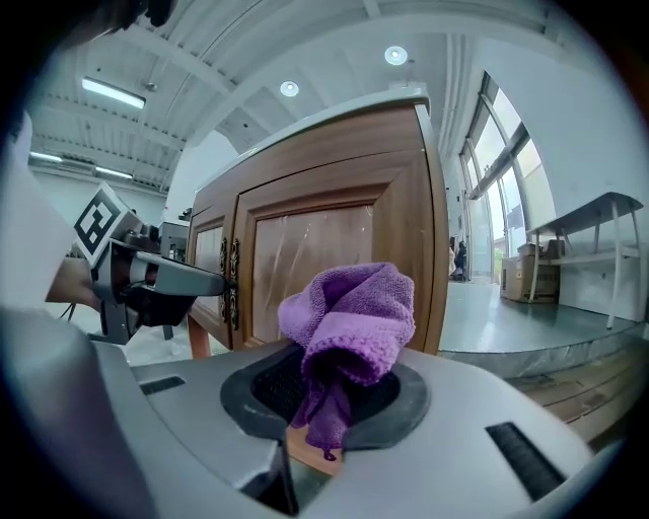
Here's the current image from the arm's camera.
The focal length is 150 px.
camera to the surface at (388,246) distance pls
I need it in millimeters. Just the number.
125
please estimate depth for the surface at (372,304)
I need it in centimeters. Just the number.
8.1
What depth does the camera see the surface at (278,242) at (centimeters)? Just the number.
18.8
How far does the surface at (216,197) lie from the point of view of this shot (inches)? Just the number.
11.1
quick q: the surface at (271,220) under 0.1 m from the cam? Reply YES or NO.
NO
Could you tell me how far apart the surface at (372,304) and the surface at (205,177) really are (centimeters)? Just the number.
416.0
